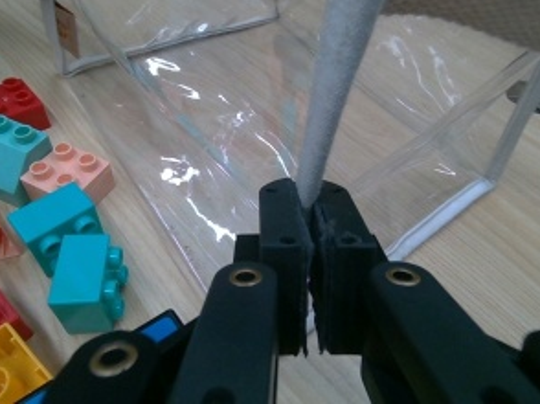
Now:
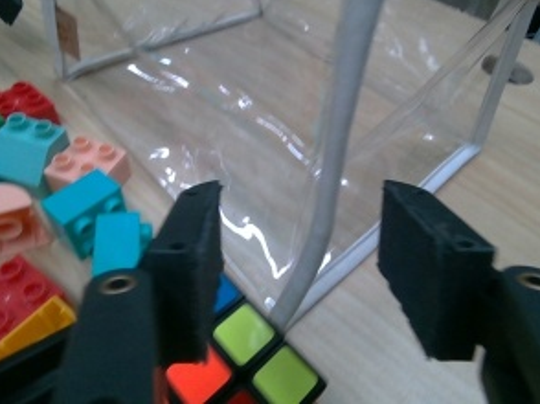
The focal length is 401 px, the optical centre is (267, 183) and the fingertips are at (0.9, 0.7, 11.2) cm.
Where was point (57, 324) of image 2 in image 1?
[8, 351]
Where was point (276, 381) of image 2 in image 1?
out of view
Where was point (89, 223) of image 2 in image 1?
[55, 242]
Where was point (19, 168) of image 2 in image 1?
out of view
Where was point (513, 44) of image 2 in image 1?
out of view
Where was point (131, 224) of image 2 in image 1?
[99, 248]
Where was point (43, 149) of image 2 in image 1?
[21, 155]
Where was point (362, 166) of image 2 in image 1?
[365, 198]
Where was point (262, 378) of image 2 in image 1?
out of view
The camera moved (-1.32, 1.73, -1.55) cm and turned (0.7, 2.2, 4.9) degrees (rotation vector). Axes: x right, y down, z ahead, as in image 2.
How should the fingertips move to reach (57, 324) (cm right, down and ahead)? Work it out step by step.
Same point in image 1: (8, 351)
Lens distortion: small
With the camera's turn undone = (8, 351) rotated by (-0.7, -2.2, -4.9) degrees = (0, 384)
Disparity in y = 384 - 324 = 60 px
Pixels from centre = 384 - 183 = 201 px
Depth = (focal length × move down - pixels from centre × move ahead) / disparity = (401 × 1.73 - 201 × (-1.55)) / 60 = (693.73 - (-311.55)) / 60 = 1005.28 / 60 = 16.8 cm
Right of the camera = (x - centre x) × depth / focal length = (57 - 267) × 16.8 / 401 = -8.8 cm
Down from the camera = (y - centre y) × depth / focal length = (324 - 183) × 16.8 / 401 = 5.9 cm
Offset = (right, down, depth) - fingertips = (-8.8, 5.9, 16.8) - (0.9, 0.7, 11.2) = (-9.7, 5.2, 5.6) cm
If I closed now, would that point be between the fingertips? no
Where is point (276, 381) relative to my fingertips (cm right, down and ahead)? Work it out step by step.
Same point in image 1: out of view, so can't triangulate
Depth by eye ≈ 15.4 cm
Right of the camera = (x - centre x) × depth / focal length = (276 - 267) × 15.4 / 401 = 0.3 cm
Down from the camera = (y - centre y) × depth / focal length = (381 - 183) × 15.4 / 401 = 7.6 cm
Offset = (right, down, depth) - fingertips = (0.3, 7.6, 15.4) - (0.9, 0.7, 11.2) = (-0.6, 6.9, 4.2) cm
If I closed now, would that point be between the fingertips? no
